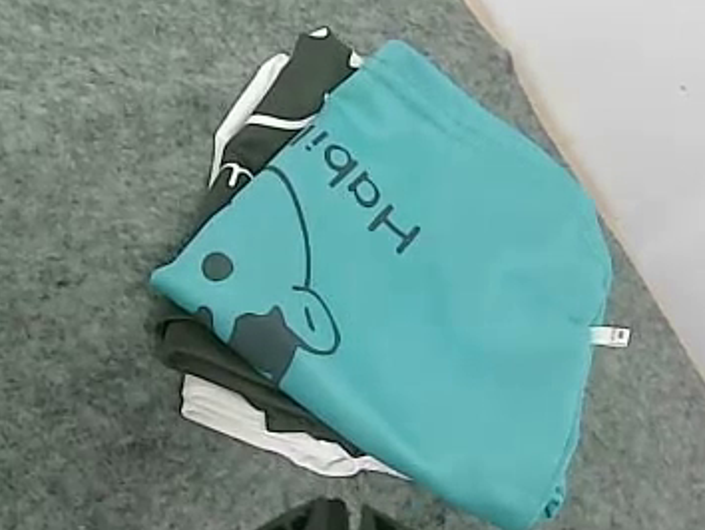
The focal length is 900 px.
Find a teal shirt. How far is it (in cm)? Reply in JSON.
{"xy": [411, 277], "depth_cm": 31.7}
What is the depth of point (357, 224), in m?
0.316
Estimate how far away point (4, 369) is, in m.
0.280
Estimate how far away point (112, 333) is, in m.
0.306
